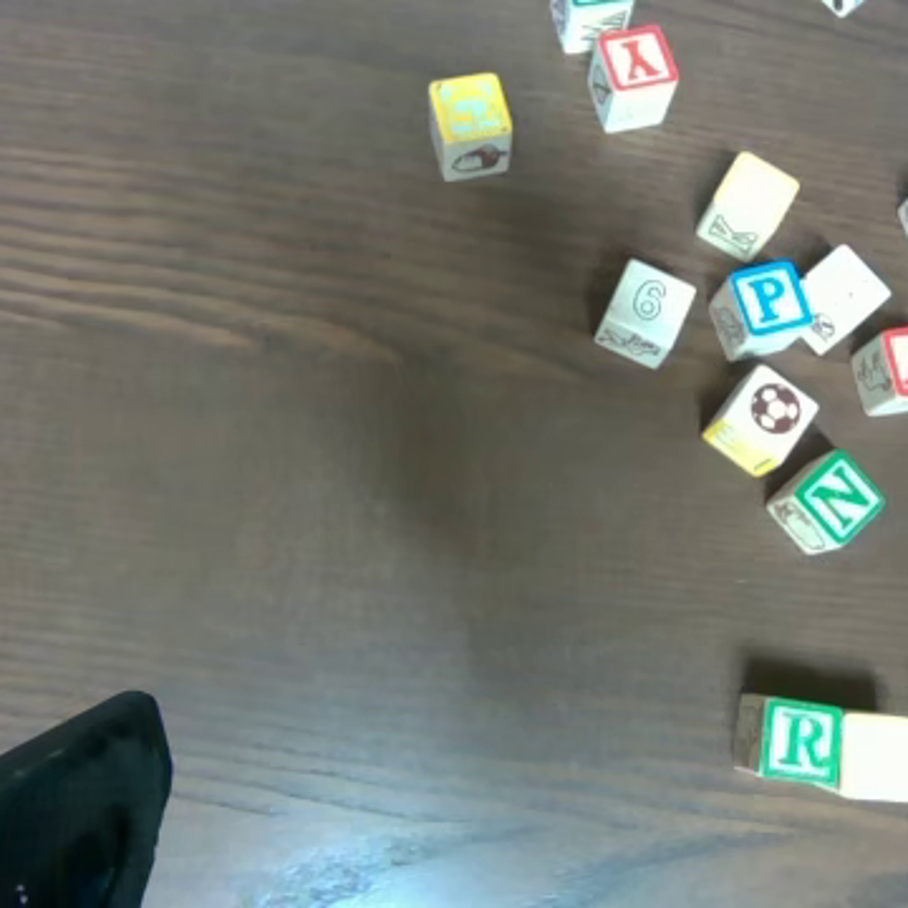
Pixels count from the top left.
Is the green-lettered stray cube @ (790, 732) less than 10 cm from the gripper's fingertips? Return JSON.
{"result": false}
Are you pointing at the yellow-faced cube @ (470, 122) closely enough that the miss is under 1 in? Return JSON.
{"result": false}
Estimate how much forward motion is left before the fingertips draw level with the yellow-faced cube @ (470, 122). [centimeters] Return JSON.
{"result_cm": 30}
